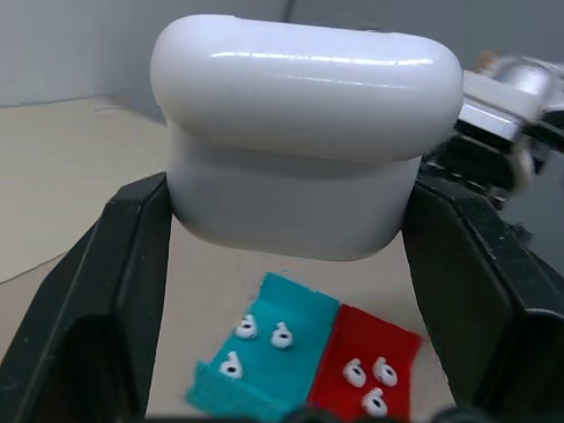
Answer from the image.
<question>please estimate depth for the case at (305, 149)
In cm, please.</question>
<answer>Around 7.9 cm.</answer>
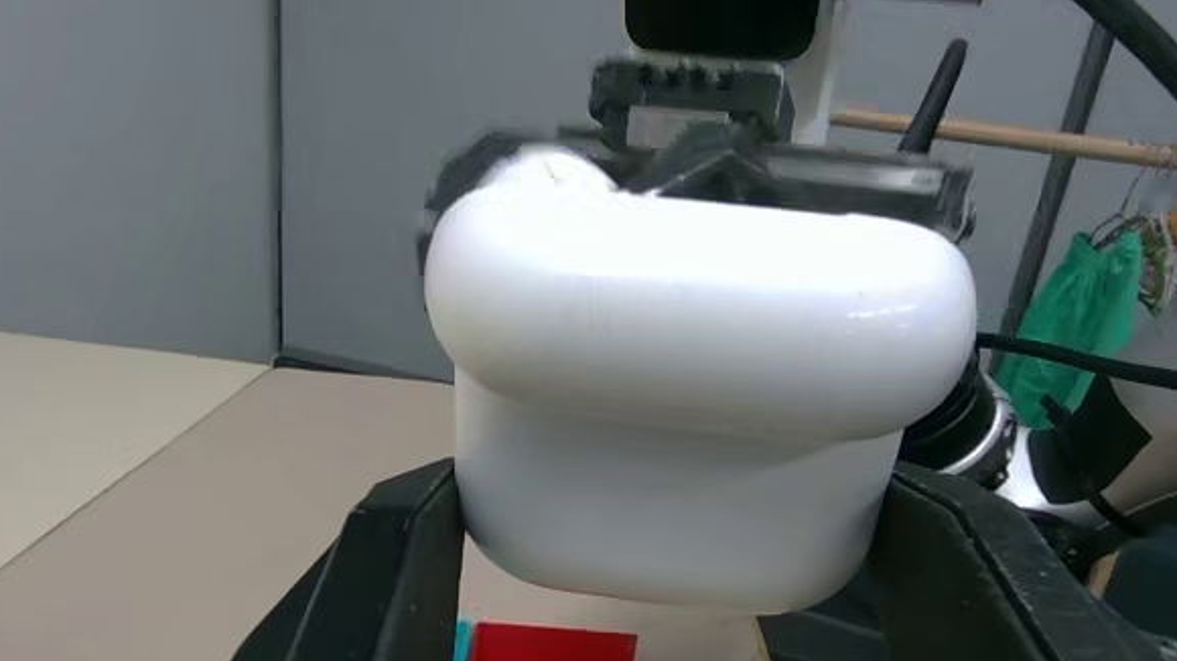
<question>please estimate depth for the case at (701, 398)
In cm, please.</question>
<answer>Around 7.4 cm.</answer>
